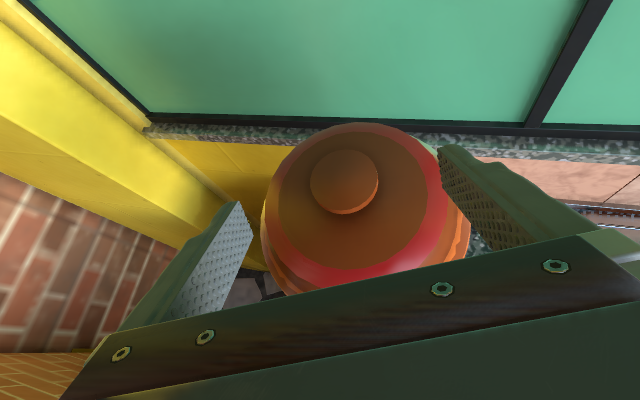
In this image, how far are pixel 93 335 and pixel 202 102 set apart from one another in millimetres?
1092

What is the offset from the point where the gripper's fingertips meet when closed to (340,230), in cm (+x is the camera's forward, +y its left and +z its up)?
(10.2, -0.7, -2.9)

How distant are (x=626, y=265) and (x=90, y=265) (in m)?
1.49

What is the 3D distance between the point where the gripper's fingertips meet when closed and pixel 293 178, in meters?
0.14

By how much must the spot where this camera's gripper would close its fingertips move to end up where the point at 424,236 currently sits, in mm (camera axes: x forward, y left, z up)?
(91, -75, -33)

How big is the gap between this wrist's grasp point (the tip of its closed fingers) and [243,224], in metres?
0.06

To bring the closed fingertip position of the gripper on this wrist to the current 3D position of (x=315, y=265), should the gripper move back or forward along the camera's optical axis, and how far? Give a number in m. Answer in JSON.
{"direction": "forward", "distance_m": 0.101}

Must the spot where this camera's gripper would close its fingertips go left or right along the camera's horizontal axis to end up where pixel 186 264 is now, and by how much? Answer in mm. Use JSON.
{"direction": "left", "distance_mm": 62}

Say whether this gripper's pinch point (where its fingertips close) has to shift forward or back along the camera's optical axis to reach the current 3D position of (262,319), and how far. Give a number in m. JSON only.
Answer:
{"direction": "back", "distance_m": 0.113}

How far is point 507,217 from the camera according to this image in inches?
4.05

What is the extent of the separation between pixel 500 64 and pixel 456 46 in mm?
70

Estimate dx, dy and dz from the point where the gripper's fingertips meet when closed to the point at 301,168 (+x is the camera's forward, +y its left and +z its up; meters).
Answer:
(0.140, 0.028, 0.027)

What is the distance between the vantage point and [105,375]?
0.07 m

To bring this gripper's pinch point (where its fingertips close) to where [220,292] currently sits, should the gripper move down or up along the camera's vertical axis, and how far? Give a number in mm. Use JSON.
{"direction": "down", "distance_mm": 42}

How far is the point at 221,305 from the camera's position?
0.14m

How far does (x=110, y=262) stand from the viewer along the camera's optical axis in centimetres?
131.0

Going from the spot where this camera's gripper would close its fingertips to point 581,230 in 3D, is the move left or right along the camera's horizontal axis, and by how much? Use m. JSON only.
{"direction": "right", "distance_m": 0.055}

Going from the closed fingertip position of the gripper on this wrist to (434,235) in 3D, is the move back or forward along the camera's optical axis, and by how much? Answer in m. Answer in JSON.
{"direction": "forward", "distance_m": 0.093}

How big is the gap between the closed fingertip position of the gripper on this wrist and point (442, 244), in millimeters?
154

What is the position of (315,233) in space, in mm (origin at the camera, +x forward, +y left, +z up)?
(294, 4, -29)
